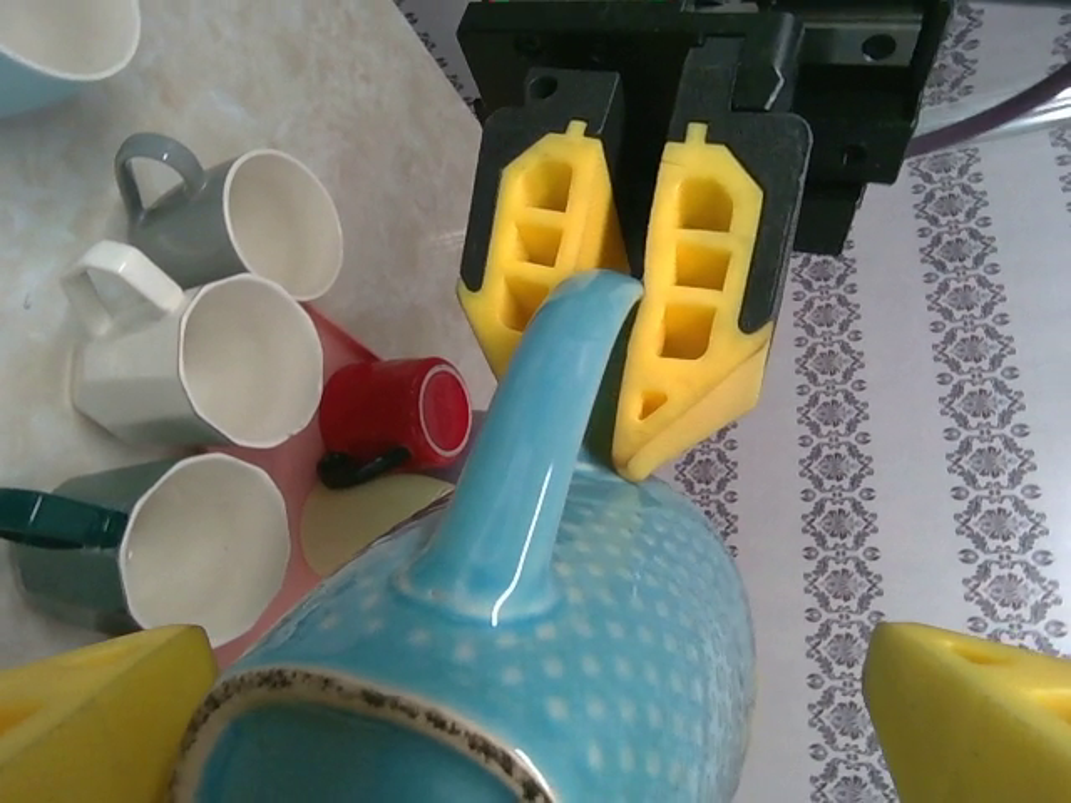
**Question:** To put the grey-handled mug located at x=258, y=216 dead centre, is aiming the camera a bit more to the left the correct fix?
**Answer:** yes

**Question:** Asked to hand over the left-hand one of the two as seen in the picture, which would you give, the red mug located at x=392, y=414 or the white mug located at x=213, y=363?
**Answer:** the white mug

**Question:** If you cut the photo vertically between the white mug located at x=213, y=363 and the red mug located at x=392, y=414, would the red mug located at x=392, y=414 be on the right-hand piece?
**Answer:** yes

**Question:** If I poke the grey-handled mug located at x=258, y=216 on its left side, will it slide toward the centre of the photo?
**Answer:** yes

